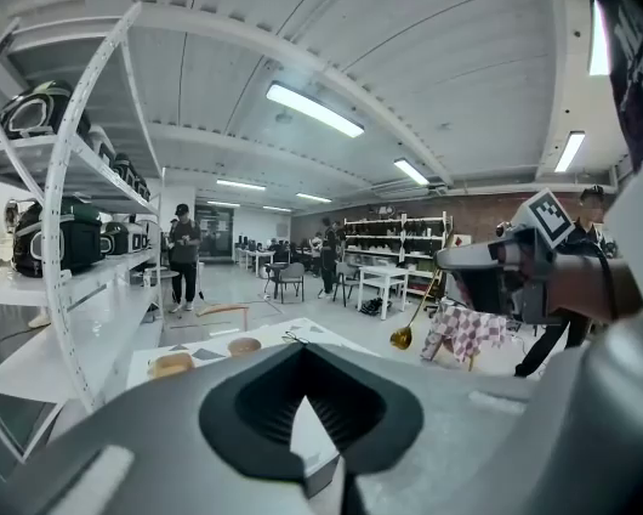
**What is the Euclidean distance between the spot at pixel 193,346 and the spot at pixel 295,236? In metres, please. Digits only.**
4.68

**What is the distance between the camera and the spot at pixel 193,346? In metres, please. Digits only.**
0.55

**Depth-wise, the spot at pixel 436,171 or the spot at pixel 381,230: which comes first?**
spot at pixel 436,171

